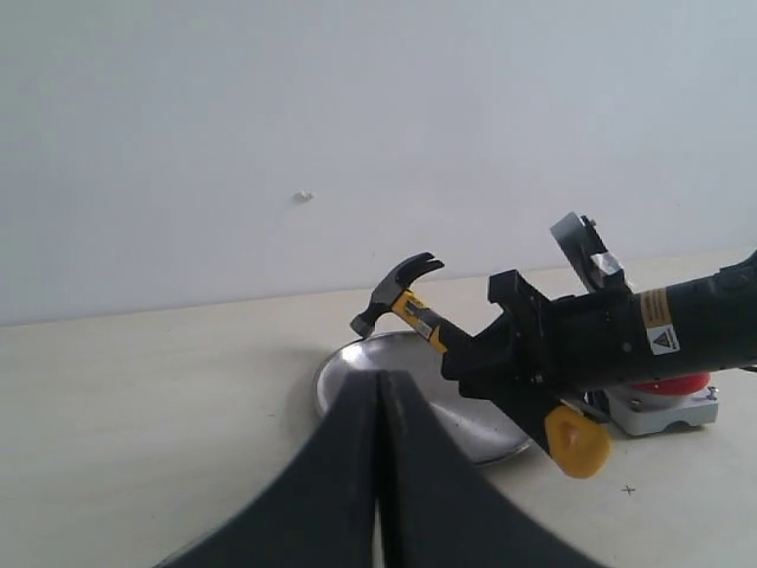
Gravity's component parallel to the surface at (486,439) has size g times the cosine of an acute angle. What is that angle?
81 deg
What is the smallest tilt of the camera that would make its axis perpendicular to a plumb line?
23 deg
